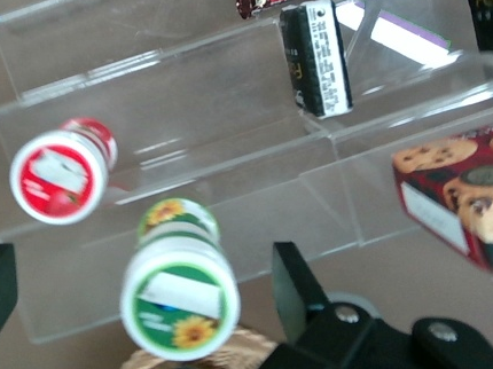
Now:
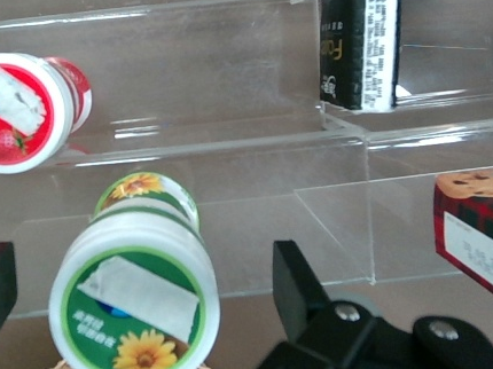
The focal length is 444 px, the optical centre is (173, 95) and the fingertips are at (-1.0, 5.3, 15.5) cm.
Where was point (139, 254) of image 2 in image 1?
[174, 268]
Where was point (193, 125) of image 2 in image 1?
[201, 147]
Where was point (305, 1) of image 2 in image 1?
[269, 28]
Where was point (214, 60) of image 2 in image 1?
[206, 91]
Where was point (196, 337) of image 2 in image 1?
[225, 314]
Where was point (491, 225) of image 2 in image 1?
[428, 190]
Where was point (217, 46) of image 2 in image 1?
[206, 80]
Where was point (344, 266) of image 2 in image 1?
[337, 236]
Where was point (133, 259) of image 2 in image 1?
[171, 272]
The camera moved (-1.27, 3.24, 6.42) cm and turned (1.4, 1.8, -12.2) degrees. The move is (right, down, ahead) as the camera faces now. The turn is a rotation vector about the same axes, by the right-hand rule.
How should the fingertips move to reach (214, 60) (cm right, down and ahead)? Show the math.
In image 1: (206, 91)
Lens distortion: small
Corrected for the turn = (206, 91) rotated by (-1.4, -1.8, 12.2) degrees = (191, 107)
Parallax in y = 107 - 60 = 47 px
Pixels from centre = 107 - 95 = 12 px
Depth = (focal length × move down - pixels from centre × move ahead) / parallax = (444 × 3.24 - 12 × 6.42) / 47 = (1438.56 - 77.04) / 47 = 1361.52 / 47 = 29.0 cm
Right of the camera = (x - centre x) × depth / focal length = (214 - 173) × 29.0 / 444 = 2.7 cm
Down from the camera = (y - centre y) × depth / focal length = (60 - 95) × 29.0 / 444 = -2.3 cm
Offset = (right, down, depth) - fingertips = (2.7, -2.3, 29.0) - (-1.0, 5.3, 15.5) = (3.7, -7.6, 13.5) cm
Would the fingertips close on that exact spot? no
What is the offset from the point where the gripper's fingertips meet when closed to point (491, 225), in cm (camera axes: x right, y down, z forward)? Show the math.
In image 1: (428, 190)
Lens distortion: small
Corrected for the turn = (428, 190) rotated by (-1.4, -1.8, 12.2) degrees = (385, 250)
Parallax in x = 385 - 491 = -106 px
Pixels from centre = 385 - 173 = 212 px
Depth = (focal length × move right - pixels from centre × move ahead) / parallax = (444 × (-1.27) - 212 × 6.42) / (-106) = (-563.88 - 1361.04) / (-106) = -1924.92 / (-106) = 18.2 cm
Right of the camera ≈ 13.2 cm
Down from the camera ≈ 5.4 cm
Offset = (right, down, depth) - fingertips = (13.2, 5.4, 18.2) - (-1.0, 5.3, 15.5) = (14.2, 0.1, 2.7) cm
Would the fingertips close on that exact spot? no
